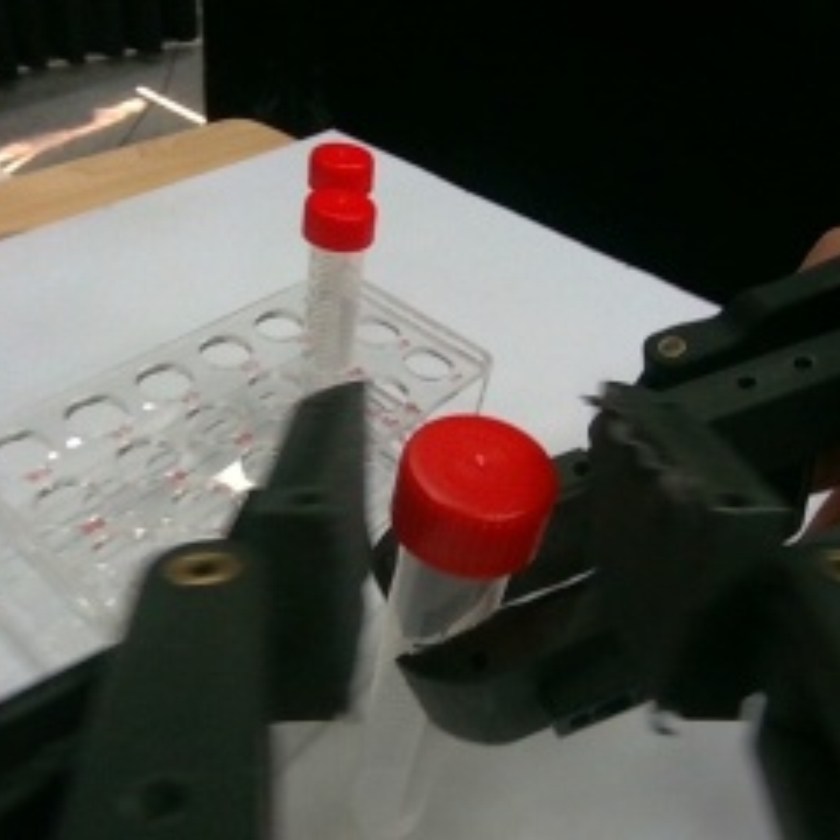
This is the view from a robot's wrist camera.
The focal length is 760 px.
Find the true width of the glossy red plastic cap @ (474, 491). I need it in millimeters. About 21 mm across.
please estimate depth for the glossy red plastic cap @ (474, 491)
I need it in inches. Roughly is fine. I'd estimate 4 in.
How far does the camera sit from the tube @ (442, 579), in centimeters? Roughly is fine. It's 10 cm away.
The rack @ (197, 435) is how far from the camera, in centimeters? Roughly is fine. I'd estimate 22 cm.
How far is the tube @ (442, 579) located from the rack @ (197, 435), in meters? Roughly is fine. Around 0.14 m, point to point.
